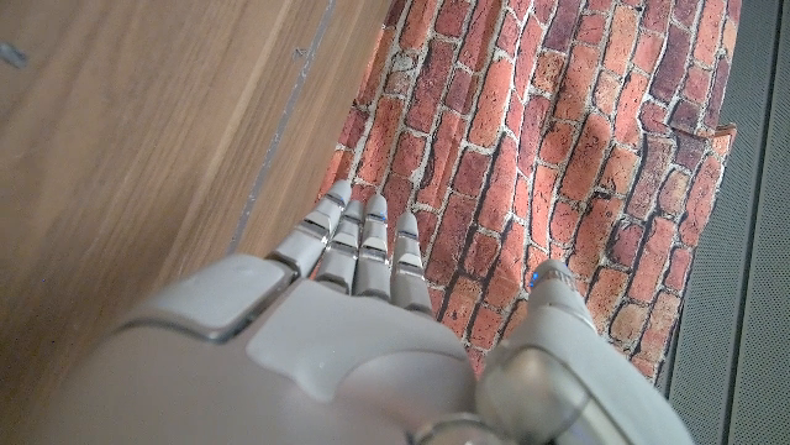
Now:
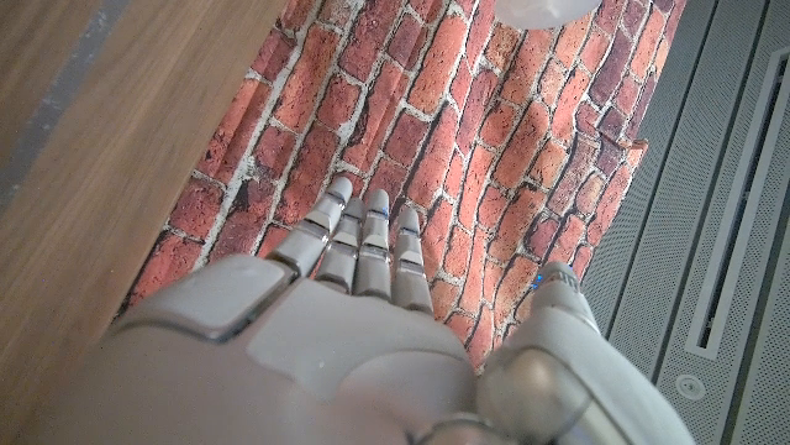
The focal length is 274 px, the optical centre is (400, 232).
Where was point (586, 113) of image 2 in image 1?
[651, 112]
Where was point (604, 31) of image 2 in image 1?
[654, 31]
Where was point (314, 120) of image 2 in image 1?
[389, 172]
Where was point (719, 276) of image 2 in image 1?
out of view
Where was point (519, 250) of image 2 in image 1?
[602, 262]
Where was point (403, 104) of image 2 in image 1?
[464, 144]
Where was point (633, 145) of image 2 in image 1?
[717, 132]
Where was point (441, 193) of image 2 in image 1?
[511, 216]
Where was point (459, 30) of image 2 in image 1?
[506, 70]
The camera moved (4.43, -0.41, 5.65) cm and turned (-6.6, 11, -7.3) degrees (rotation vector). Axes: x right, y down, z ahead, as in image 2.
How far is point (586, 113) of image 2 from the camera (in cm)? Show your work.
In image 1: (651, 112)
Lens distortion: small, but non-square pixels can throw off triangulation
Depth ≈ 66.3 cm
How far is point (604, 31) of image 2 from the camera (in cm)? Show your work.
In image 1: (654, 31)
Lens distortion: small, but non-square pixels can throw off triangulation
Depth ≈ 65.5 cm
